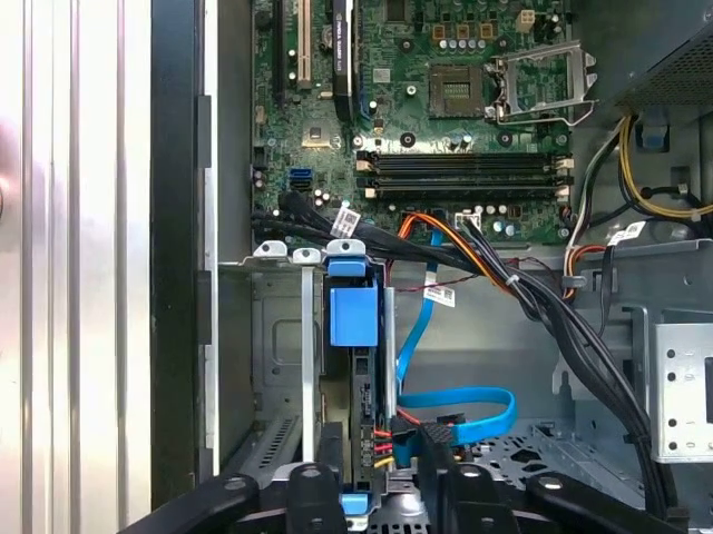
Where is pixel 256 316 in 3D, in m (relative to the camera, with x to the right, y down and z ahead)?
(-0.078, 0.034, 0.354)

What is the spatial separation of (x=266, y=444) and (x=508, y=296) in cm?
21.6

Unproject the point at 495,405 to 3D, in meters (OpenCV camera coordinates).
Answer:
(0.112, 0.105, 0.350)

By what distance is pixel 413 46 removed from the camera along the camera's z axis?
0.343m

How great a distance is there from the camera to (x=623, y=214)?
34.6 centimetres

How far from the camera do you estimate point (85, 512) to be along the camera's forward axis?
0.357 meters

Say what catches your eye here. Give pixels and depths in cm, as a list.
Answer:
- disk [357, 388]: 20.2 cm
- drive cage [272, 333]: 35.5 cm
- motherboard [447, 100]: 34.0 cm

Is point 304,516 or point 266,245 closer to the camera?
point 304,516

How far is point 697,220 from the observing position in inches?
11.43

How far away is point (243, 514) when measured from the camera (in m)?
0.100

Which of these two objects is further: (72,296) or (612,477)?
(72,296)

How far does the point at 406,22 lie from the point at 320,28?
67 mm

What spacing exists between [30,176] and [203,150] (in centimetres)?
27.3

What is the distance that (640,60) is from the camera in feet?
0.867

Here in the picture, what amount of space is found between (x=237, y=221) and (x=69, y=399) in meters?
0.221

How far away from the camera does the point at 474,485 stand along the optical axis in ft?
0.349

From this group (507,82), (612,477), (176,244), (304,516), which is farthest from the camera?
(507,82)

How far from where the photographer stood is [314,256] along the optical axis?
0.198 meters
